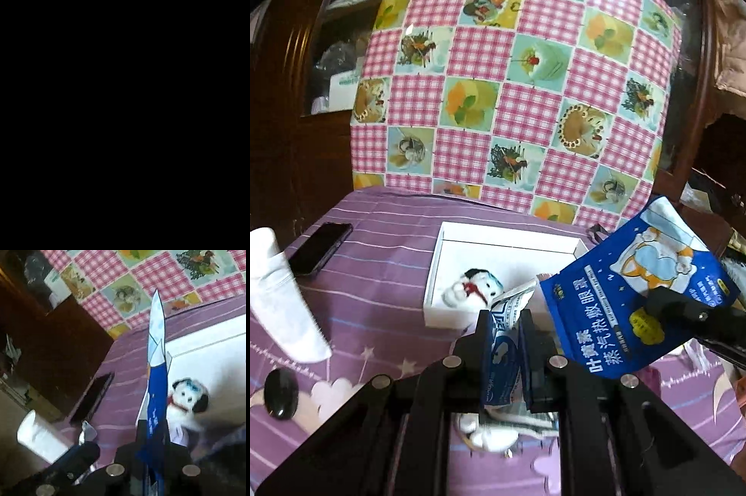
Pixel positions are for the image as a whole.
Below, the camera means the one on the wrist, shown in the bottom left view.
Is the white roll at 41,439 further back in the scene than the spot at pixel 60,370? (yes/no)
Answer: no
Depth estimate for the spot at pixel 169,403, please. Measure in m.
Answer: 0.323 m
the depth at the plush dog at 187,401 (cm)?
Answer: 31.3 cm
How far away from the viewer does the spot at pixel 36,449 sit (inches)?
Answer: 14.0 in
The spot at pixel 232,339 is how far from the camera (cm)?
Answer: 37.6 cm
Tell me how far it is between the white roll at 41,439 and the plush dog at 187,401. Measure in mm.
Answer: 244 mm
